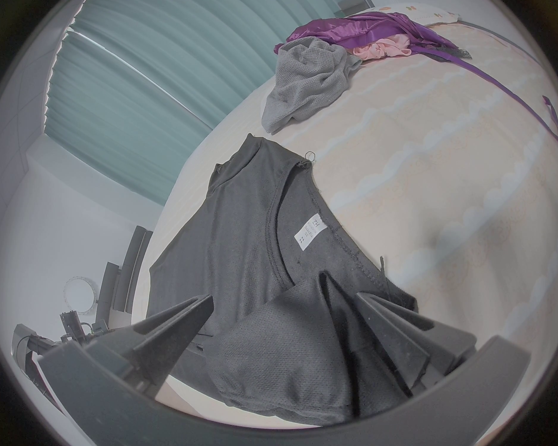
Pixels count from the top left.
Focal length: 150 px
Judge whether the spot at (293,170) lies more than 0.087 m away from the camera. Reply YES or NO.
YES
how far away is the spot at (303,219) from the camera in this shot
0.145 m
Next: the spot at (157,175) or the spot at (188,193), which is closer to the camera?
the spot at (188,193)
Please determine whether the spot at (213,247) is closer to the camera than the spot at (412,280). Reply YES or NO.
NO
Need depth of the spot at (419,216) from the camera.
0.086 m
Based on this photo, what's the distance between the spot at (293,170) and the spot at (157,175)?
2.293 m
